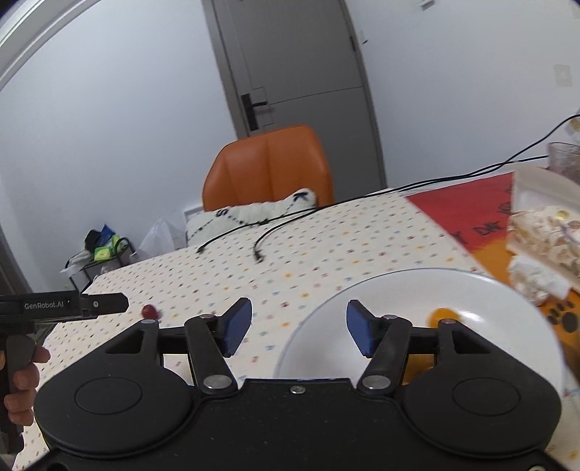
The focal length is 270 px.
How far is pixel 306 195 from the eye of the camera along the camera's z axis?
0.79 metres

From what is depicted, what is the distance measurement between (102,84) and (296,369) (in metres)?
2.08

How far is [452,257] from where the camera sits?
29.0 centimetres

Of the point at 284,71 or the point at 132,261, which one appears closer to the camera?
the point at 284,71

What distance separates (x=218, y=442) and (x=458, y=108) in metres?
1.11

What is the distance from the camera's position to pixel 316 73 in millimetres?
1456

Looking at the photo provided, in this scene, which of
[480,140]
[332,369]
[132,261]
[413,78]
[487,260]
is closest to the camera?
[332,369]

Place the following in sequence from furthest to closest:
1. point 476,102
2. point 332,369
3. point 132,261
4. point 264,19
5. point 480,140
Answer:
point 132,261
point 264,19
point 480,140
point 476,102
point 332,369

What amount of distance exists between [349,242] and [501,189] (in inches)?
13.86

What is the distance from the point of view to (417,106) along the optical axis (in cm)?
106.8

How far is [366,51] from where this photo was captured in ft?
4.35

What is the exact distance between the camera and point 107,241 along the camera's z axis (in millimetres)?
1603

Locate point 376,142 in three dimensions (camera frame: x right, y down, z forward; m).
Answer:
(0.517, -0.644, 1.676)

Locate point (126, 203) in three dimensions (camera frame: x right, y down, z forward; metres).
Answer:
(-1.219, -0.253, 1.633)

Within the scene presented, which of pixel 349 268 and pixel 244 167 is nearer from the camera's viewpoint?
pixel 349 268

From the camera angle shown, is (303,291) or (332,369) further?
(303,291)

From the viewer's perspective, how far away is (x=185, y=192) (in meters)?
1.67

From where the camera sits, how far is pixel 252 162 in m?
0.92

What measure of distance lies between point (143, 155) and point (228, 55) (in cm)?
85.2

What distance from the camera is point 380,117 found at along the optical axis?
1.53 metres

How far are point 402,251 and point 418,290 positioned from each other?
0.387 ft

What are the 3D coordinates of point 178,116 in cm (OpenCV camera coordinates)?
(-75.5, -77.4, 146.4)

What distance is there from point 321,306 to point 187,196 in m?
1.68
